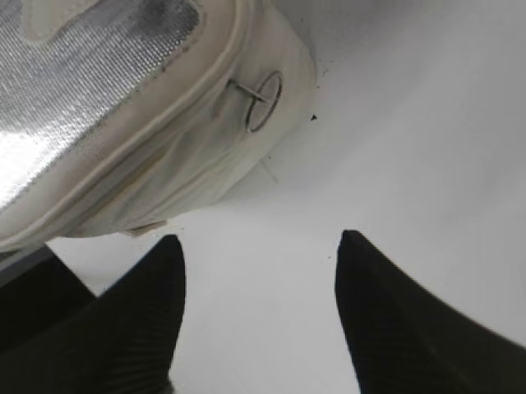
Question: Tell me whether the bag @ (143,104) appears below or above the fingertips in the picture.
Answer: above

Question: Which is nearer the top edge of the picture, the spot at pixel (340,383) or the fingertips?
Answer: the fingertips

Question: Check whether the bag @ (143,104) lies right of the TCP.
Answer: no

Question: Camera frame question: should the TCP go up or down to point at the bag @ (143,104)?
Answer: up

